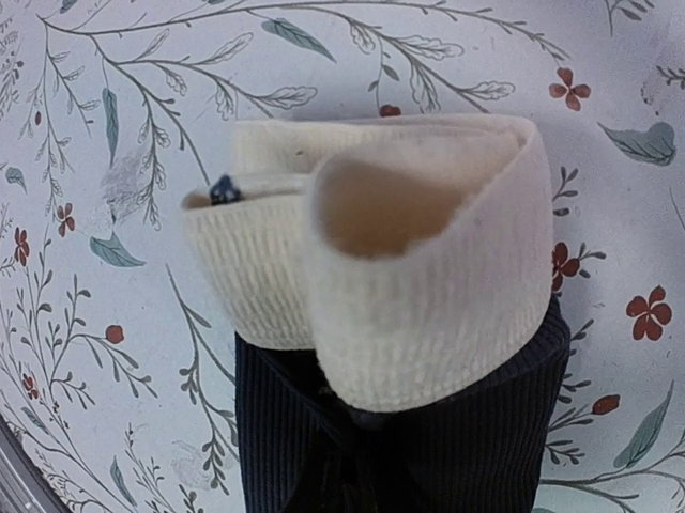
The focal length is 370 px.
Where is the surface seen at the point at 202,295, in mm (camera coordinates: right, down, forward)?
(-44, 13, 107)

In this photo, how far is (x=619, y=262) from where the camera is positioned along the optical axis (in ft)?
0.264

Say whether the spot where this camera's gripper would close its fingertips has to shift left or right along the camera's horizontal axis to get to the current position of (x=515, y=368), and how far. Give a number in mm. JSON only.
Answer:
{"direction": "right", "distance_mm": 35}

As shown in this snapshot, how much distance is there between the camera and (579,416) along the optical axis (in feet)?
0.276

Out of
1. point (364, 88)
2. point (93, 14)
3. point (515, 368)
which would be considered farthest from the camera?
point (93, 14)

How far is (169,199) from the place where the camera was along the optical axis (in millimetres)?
109

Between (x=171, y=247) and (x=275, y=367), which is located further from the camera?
(x=171, y=247)

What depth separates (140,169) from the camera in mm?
111

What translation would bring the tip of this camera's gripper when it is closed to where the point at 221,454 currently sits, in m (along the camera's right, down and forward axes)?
(-0.045, 0.018, 0.016)

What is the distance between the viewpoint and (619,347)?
0.266ft

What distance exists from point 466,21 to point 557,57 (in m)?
0.028

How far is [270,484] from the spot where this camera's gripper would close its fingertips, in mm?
30

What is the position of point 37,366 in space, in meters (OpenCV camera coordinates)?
(-0.156, 0.057, 0.134)

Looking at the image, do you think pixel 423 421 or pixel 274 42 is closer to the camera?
pixel 423 421

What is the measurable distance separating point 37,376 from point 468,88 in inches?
8.86

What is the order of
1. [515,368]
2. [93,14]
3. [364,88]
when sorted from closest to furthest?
[515,368]
[364,88]
[93,14]

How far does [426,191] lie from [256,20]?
83 millimetres

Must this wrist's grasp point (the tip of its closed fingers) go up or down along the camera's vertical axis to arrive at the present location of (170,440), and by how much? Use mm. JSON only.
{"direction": "down", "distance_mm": 18}

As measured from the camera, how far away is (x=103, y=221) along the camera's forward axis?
0.116 m

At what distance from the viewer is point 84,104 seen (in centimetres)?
11.8

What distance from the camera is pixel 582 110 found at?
0.081m

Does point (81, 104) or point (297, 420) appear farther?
point (81, 104)

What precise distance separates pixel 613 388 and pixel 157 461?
16.4 cm

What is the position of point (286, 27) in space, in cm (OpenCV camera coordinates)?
(-1.8, -7.1, 9.8)

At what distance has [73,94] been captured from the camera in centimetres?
12.0

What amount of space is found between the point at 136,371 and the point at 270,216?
0.310ft

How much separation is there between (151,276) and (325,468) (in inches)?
3.30
